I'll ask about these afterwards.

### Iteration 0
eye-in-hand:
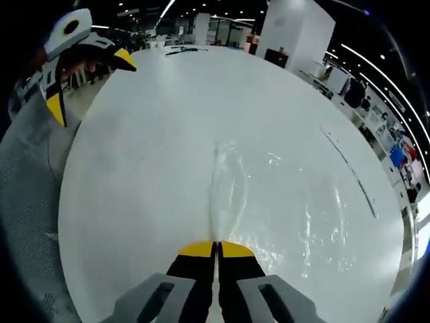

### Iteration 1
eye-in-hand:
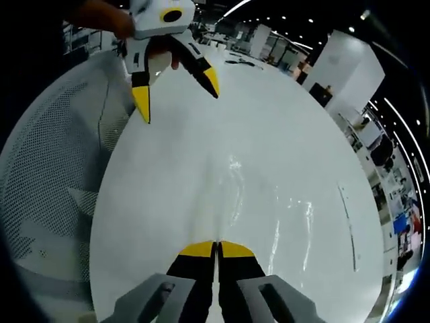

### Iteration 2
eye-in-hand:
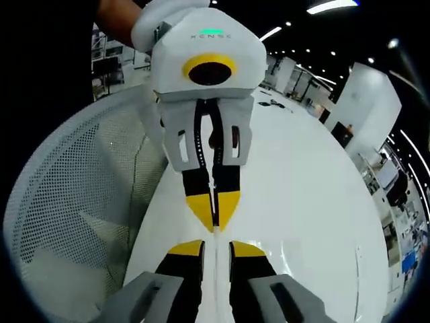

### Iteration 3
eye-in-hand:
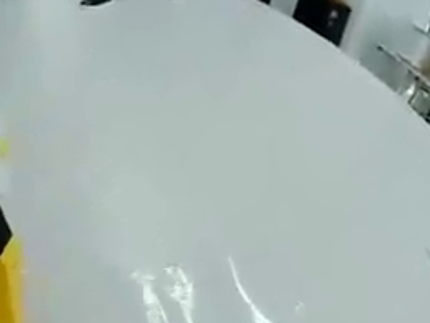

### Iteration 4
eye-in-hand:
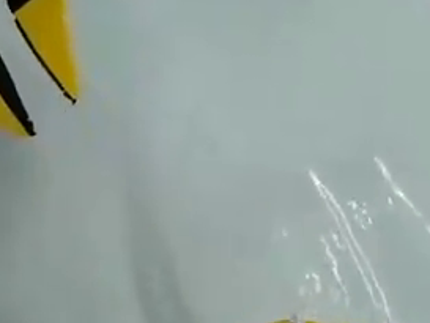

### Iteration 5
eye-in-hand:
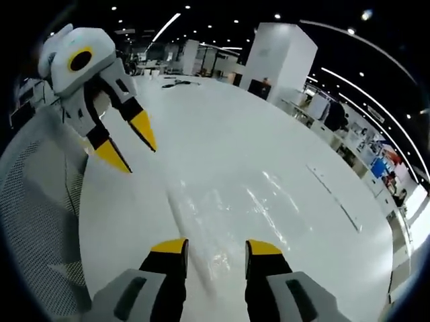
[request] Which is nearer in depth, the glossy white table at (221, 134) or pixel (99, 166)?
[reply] pixel (99, 166)
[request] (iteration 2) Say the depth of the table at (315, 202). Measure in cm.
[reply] 31.2
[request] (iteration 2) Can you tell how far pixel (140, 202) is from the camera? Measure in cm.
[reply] 21.3
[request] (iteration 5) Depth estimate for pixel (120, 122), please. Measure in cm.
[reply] 32.8
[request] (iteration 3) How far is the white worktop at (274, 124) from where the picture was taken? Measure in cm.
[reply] 49.1
